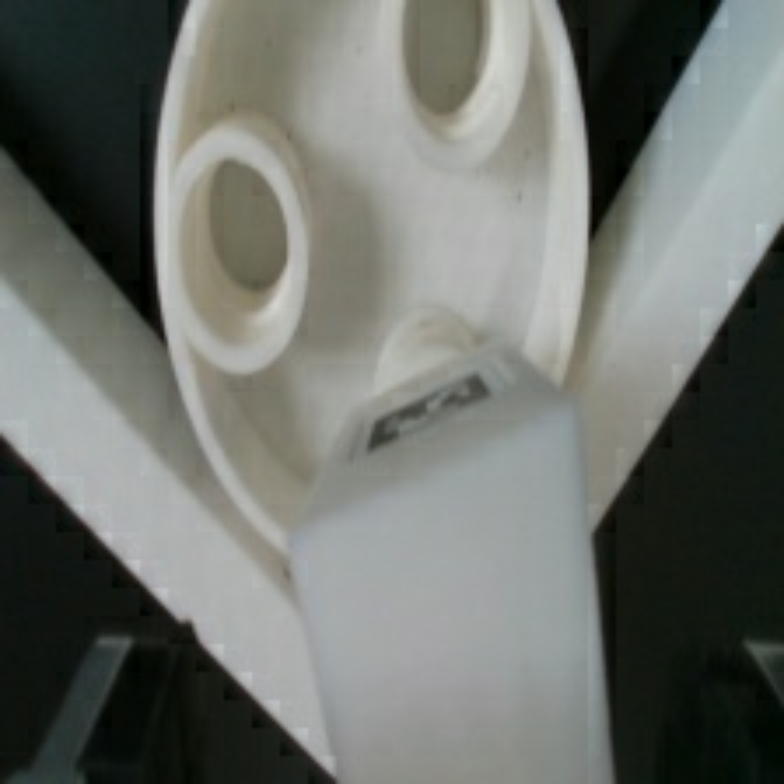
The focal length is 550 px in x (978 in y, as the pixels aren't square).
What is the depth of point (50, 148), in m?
0.15
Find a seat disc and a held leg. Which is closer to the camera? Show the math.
Seat disc: pixel (323, 246), depth ≈ 15.8 cm
Held leg: pixel (456, 596), depth ≈ 7.0 cm
Comparison: 7.0 < 15.8
Closer to the camera: held leg
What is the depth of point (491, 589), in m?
0.07
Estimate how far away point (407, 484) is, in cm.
6.7
